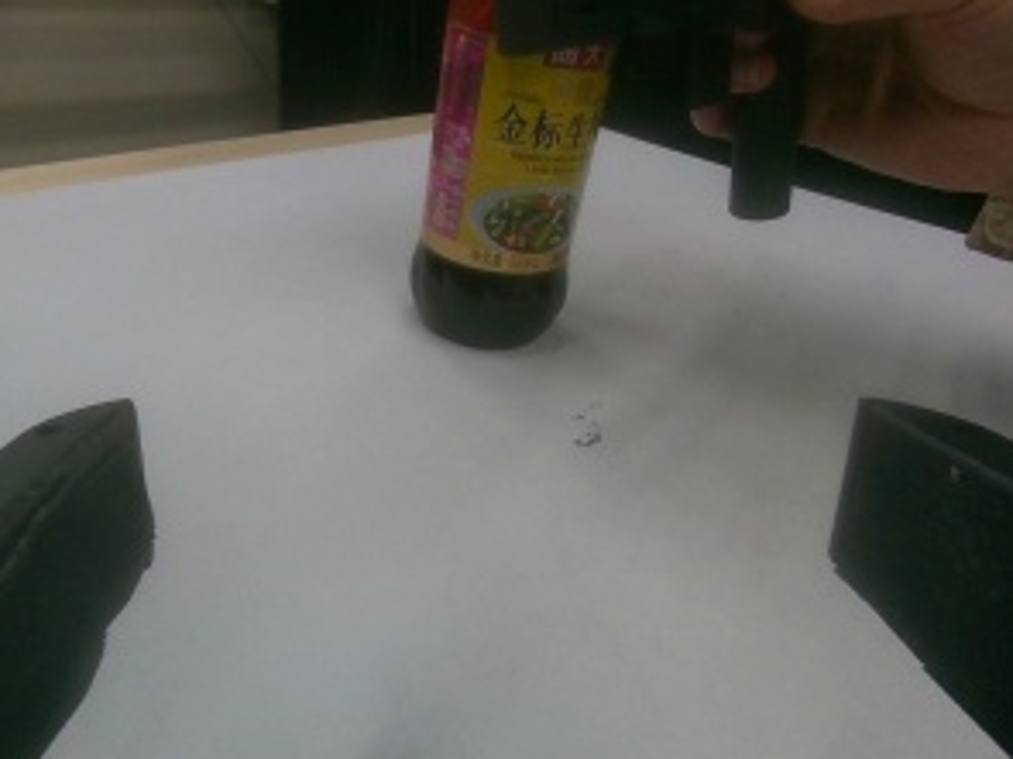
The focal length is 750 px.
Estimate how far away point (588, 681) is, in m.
0.176
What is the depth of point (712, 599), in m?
0.204
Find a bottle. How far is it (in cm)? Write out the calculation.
Pixel: (520, 101)
Opposite edges: (435, 152), (585, 174)
Apparent span = √((585 - 435)² + (174 - 152)²) = 152 px
True span ≈ 5.5 cm
Distance = focal length × true span / apparent span = 750 × 5.5 / 152 = 27.1 cm
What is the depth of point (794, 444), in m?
0.273
